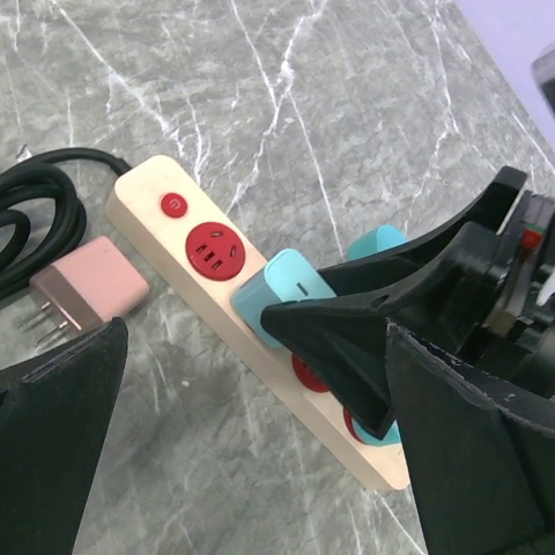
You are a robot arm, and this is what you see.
Would shoving the beige power strip rightward bring it closer to the middle of the picture? -> yes
From the camera's view, which side of the teal socket block seen at [383, 237] should you push, left or right, to slide it toward the plug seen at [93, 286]? -> right
If the plug were moved to the other side of the teal socket block seen at [383, 237], which way would it travel in the picture, right or left? -> right
In the camera's view, would moving the gripper a little to the right bring it sideways nearer to the beige power strip? -> no
